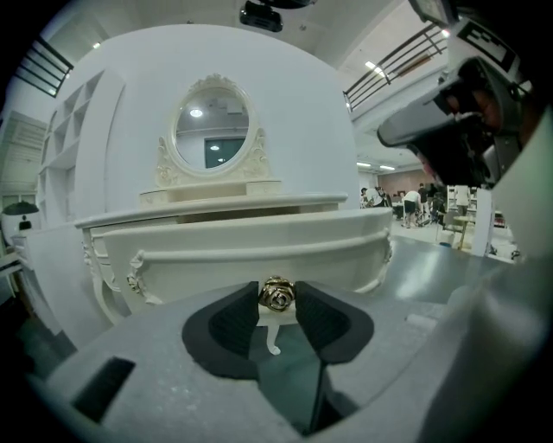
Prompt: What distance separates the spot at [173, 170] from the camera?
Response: about 57.8 centimetres

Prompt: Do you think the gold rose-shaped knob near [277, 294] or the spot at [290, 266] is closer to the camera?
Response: the gold rose-shaped knob near [277, 294]

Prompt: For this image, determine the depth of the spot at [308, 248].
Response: about 13.1 centimetres

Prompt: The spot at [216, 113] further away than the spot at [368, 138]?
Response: no

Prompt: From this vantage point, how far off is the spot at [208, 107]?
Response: about 60.6 centimetres

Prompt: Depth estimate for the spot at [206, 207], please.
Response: about 29.2 centimetres

